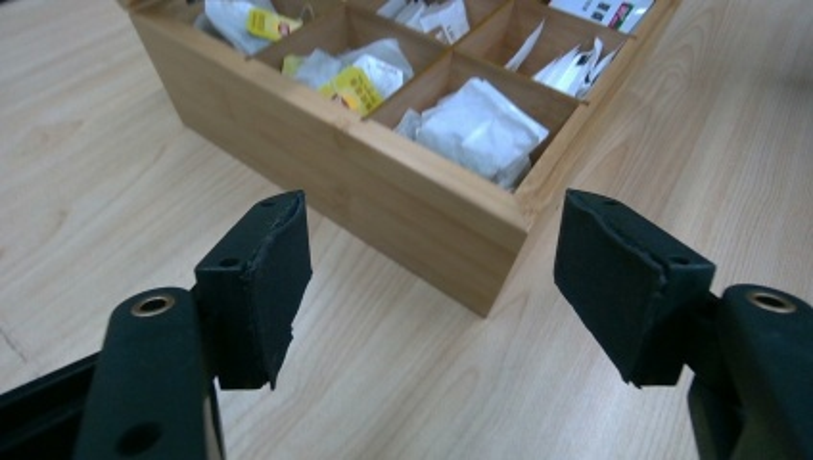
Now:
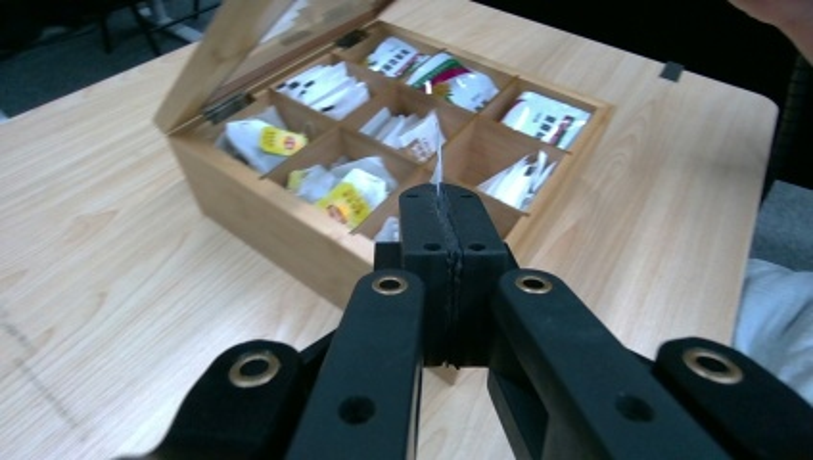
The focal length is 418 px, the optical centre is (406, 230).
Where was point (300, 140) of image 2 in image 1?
[296, 27]
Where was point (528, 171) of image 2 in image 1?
[581, 60]
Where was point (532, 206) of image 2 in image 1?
[590, 95]
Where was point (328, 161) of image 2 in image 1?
[331, 50]
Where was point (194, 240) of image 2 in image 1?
[174, 154]
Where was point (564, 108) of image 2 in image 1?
out of view
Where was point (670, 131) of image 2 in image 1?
[732, 41]
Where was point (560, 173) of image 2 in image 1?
[624, 59]
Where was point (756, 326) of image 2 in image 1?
out of view
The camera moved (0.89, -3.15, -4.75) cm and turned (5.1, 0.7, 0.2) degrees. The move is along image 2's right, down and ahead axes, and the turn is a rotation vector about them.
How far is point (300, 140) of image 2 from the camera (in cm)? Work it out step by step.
Same point in image 1: (296, 27)
Lens distortion: small
With the camera's turn undone = (296, 27) rotated by (-5.1, -0.7, -0.2) degrees = (294, 71)
Disparity in y = 71 - 140 = -69 px
Pixels from centre = 71 - 230 = -159 px
Depth = (focal length × move down - pixels from centre × move ahead) / disparity = (418 × (-3.15) - (-159) × (-4.75)) / (-69) = (-1316.7 - 755.25) / (-69) = -2071.95 / (-69) = 30.0 cm
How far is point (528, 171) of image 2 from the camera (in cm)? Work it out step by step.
Same point in image 1: (581, 60)
Lens distortion: small
With the camera's turn undone = (581, 60) rotated by (-5.1, -0.7, -0.2) degrees = (569, 102)
Disparity in y = 102 - 171 = -69 px
Pixels from centre = 102 - 230 = -128 px
Depth = (focal length × move down - pixels from centre × move ahead) / disparity = (418 × (-3.15) - (-128) × (-4.75)) / (-69) = (-1316.7 - 608) / (-69) = -1924.7 / (-69) = 27.9 cm
